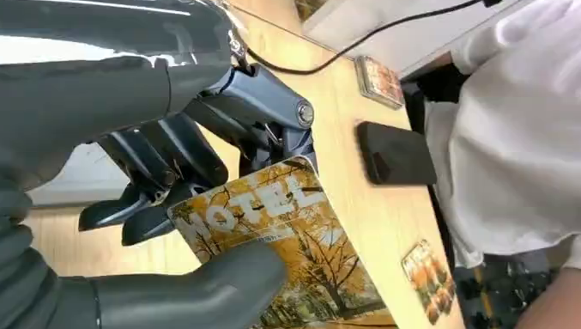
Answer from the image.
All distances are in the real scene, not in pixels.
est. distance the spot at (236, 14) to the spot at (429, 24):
216 millimeters
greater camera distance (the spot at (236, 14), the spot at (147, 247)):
the spot at (236, 14)
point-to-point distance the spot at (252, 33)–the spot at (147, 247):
215 millimeters
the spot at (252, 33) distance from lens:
346 millimeters
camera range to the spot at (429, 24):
418 millimeters
